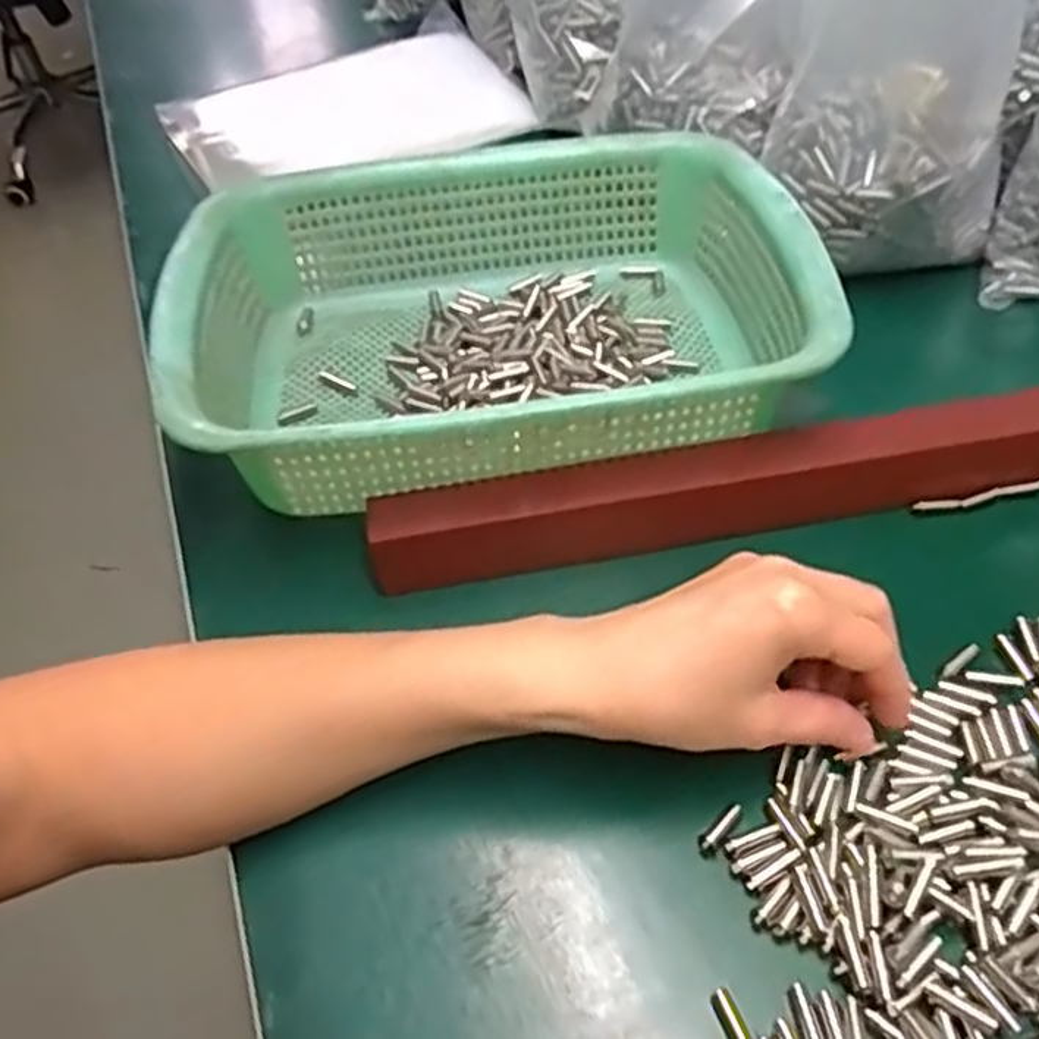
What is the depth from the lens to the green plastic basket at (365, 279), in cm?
46.3
